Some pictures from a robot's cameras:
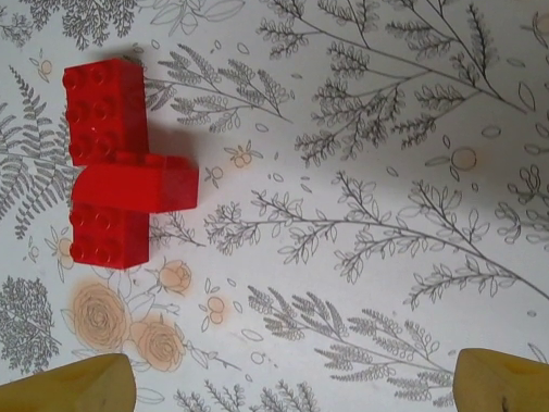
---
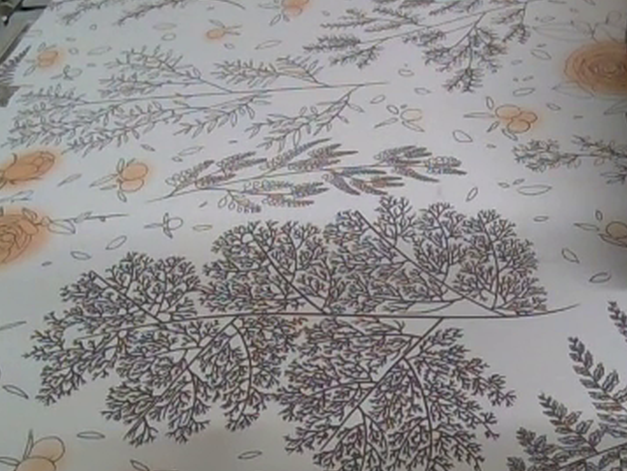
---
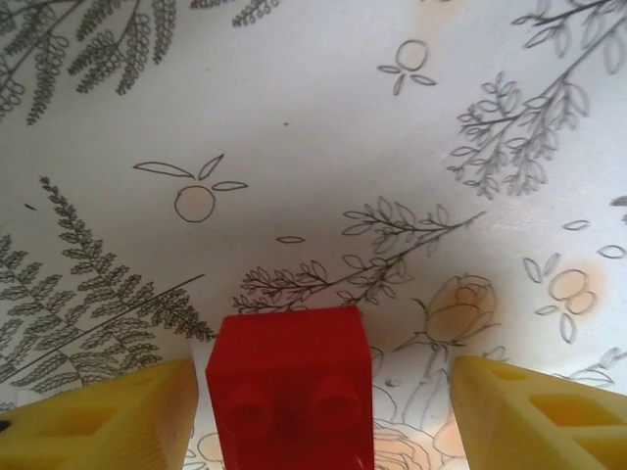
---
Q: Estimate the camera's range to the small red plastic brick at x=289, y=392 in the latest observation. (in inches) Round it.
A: 3 inches.
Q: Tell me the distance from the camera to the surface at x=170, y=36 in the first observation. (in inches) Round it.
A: 8 inches.
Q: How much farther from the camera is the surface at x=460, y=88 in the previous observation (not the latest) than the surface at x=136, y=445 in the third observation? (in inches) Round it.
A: 8 inches.
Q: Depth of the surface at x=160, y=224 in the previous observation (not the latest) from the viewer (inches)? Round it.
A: 10 inches.
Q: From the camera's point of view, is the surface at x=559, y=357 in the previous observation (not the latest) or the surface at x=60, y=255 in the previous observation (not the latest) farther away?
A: The surface at x=60, y=255 in the previous observation (not the latest).
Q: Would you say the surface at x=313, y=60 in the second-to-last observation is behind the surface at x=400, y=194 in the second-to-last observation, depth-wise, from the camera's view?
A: Yes.
